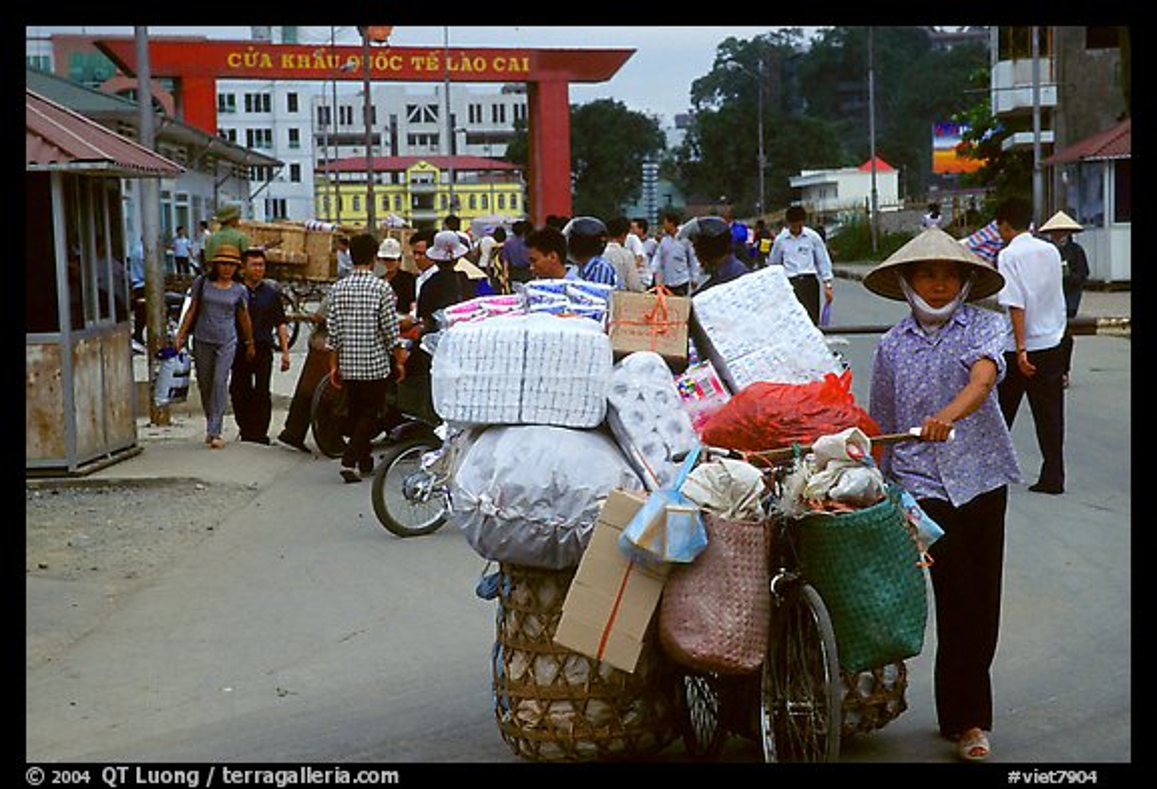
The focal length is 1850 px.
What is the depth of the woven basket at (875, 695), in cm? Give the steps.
Opposite edges: (904, 663), (848, 737)
Actual size ≈ 29.9 cm
Apparent size = sqrt((904 - 848)^2 + (737 - 663)^2) = 93 px
Distance from the camera = focal length * actual size / apparent size = 1850 * 29.9 / 93 = 594.8 cm
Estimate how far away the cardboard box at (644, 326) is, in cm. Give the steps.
Opposite edges: (608, 330), (689, 330)
Actual size ≈ 27.9 cm
Apparent size = 689 - 608 = 81 px
Distance from the camera = focal length * actual size / apparent size = 1850 * 27.9 / 81 = 637.2 cm
